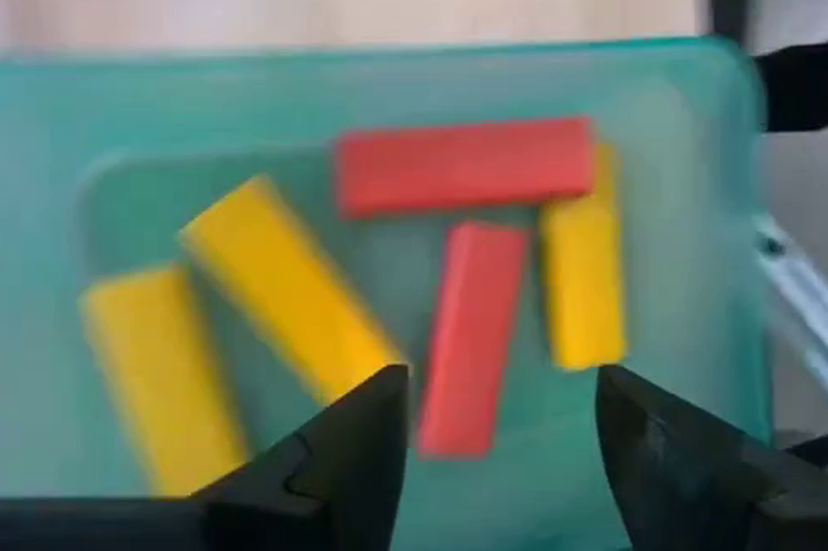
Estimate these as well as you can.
[request] does the gripper need to shift left to line up with the green tray at <16, 190>
Write 1 for yes and 0 for no.
[reply] 1
[request] How far must you still advance to be level with the green tray at <16, 190>? In inches, please. Round it. Leave out the unit.
[reply] 2
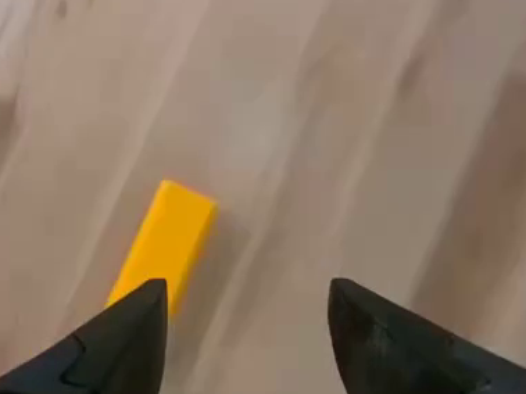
[request] does the gripper need to shift left to line up with the yellow block at <168, 247>
Write 1 for yes and 0 for no.
[reply] 1
[request] How far must you still advance to be level with the yellow block at <168, 247>? In inches, please. Round it. Leave out the unit.
[reply] 2
